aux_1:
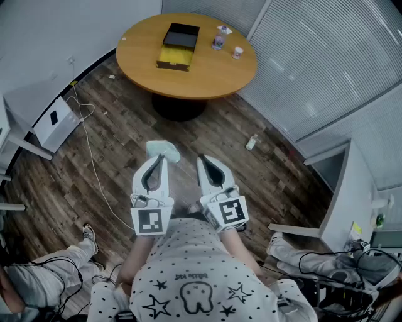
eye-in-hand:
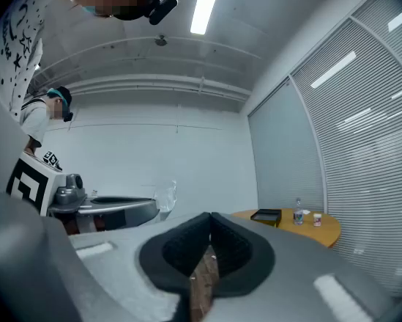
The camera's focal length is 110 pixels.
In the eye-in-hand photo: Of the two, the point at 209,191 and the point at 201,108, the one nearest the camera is the point at 209,191.
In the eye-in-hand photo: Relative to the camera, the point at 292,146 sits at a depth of 4 feet.
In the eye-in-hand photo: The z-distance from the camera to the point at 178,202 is 6 feet.
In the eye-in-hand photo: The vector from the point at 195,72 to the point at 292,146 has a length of 8 feet.
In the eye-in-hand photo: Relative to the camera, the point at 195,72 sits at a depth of 7 feet.
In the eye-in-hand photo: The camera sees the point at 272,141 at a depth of 5 feet.
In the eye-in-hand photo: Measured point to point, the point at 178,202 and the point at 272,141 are 6 feet apart.
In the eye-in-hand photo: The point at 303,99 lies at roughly 3 feet from the camera.
